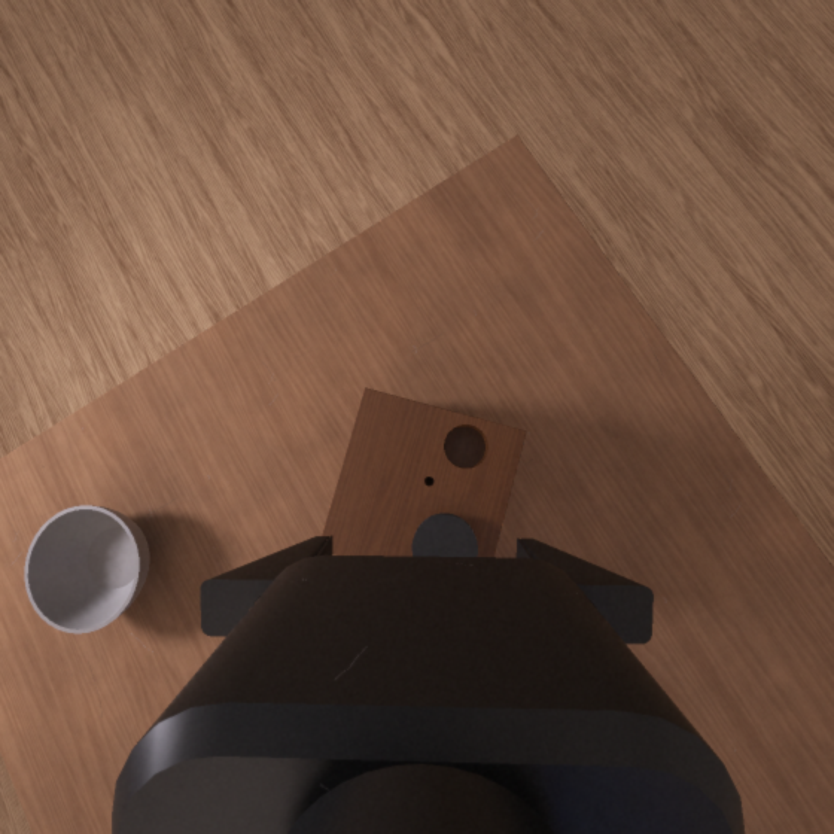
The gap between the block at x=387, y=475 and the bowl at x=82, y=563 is 0.161 metres.
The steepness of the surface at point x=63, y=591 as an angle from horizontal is 57 degrees.
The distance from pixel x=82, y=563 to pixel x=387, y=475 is 0.305 metres.
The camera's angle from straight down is 7 degrees.
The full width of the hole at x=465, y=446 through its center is 0.029 metres.
